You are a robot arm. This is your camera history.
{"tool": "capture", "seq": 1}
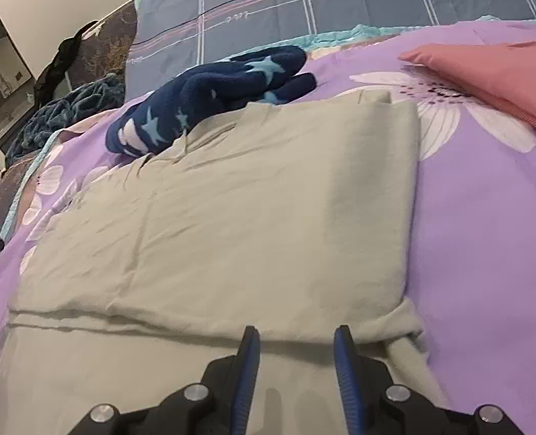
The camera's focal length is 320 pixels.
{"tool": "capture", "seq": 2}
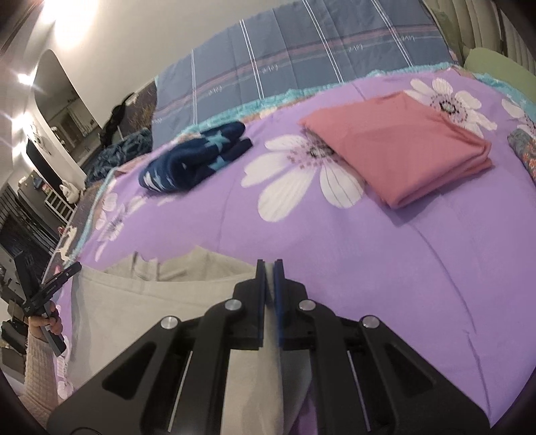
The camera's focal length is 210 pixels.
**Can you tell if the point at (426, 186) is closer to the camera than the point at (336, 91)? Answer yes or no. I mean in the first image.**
Yes.

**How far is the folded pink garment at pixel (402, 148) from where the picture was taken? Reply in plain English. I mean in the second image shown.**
It's 0.181m away.

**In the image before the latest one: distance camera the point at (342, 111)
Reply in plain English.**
That's 0.254m.

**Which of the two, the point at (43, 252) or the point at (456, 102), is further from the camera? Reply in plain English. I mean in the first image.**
Looks like the point at (43, 252).

